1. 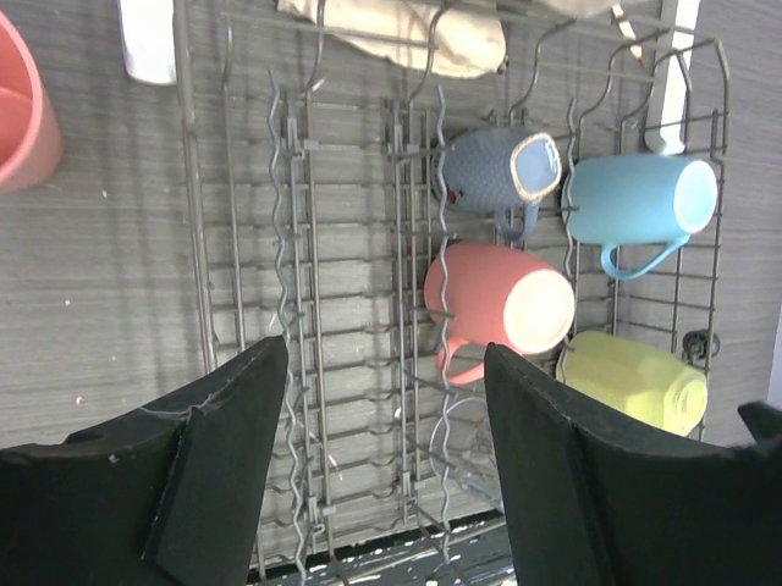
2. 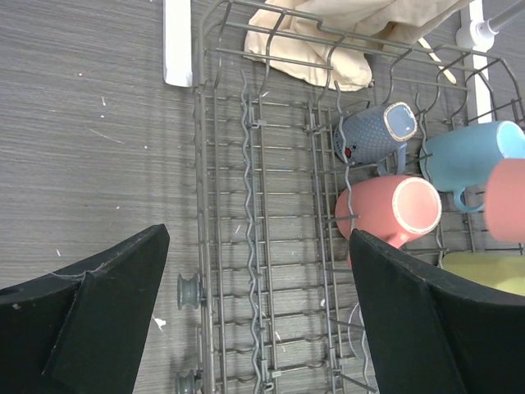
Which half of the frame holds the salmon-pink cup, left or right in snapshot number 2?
right
